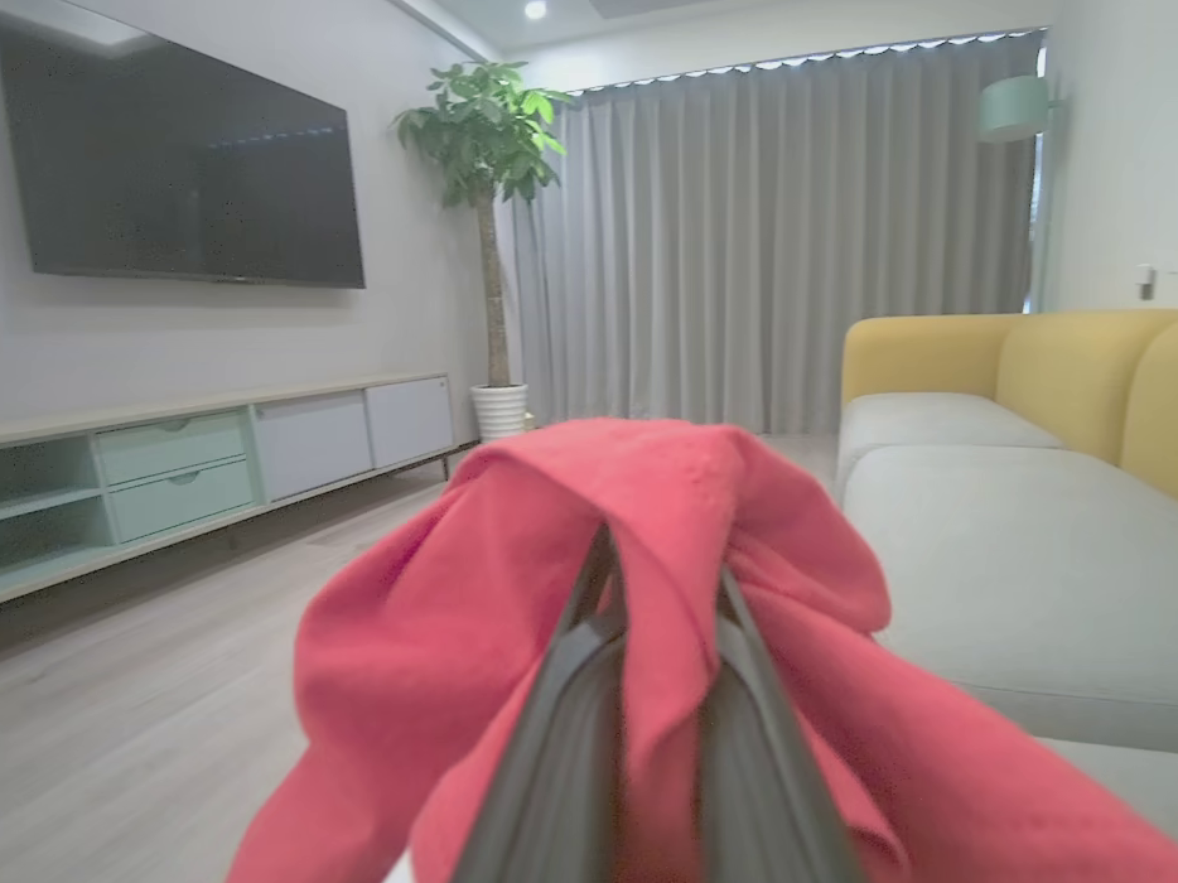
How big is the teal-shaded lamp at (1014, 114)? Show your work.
Actual size: about 25.3 cm
Edges: (1010, 78), (1018, 138)
Size in the image = sqrt((1018 - 1010)^2 + (138 - 78)^2) = 61 px
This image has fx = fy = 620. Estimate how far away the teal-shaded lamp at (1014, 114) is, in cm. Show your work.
Distance from the camera = focal length * actual size / size in the image = 620 * 25.3 / 61 = 257.1 cm
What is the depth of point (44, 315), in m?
1.644
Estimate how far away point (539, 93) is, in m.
3.205
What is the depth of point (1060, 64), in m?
2.895
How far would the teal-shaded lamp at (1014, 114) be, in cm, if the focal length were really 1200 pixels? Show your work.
Distance from the camera = focal length * actual size / size in the image = 1200 * 25.3 / 61 = 497.7 cm
